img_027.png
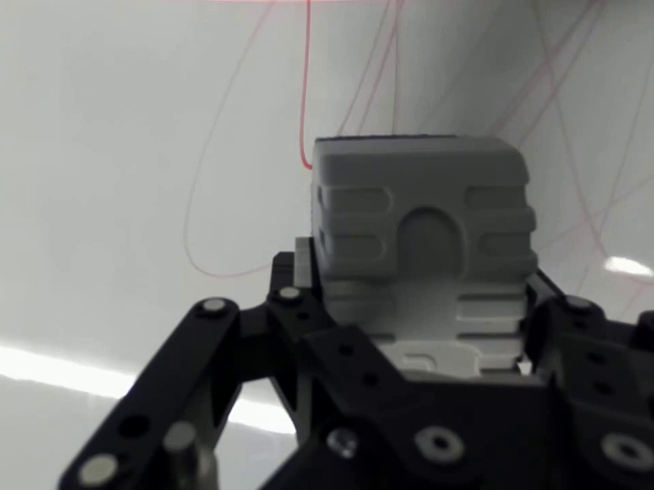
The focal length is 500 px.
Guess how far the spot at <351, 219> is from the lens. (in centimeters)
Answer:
13.1 cm
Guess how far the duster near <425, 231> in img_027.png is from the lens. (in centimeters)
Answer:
13.4 cm
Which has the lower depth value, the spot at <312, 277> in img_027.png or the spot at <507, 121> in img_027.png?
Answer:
The spot at <312, 277> in img_027.png
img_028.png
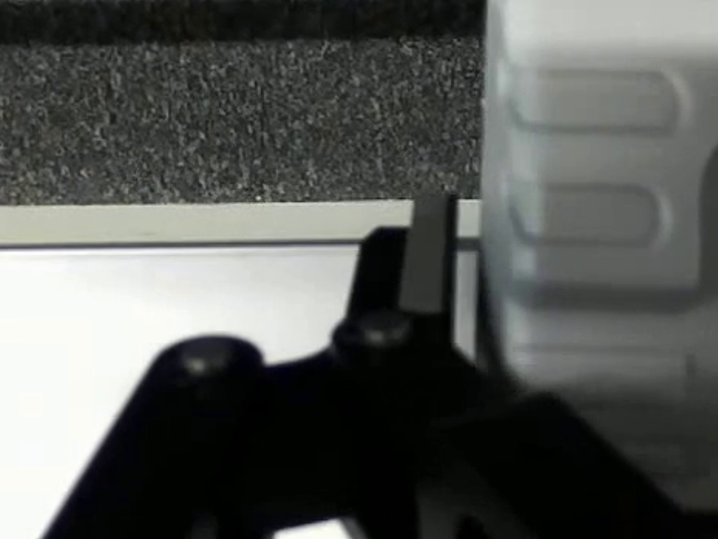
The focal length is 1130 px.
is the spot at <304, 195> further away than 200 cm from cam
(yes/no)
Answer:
No
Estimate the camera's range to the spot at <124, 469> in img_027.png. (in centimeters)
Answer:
7.5 cm
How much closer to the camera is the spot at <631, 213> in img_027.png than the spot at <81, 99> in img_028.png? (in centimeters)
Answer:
65.4 cm
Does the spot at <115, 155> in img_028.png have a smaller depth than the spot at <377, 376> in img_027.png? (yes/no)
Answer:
No
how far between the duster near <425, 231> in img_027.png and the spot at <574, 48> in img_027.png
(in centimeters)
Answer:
15.6 cm
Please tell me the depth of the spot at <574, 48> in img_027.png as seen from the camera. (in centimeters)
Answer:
23.3 cm
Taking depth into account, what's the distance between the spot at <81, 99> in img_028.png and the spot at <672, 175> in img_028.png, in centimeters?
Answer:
83.6 cm
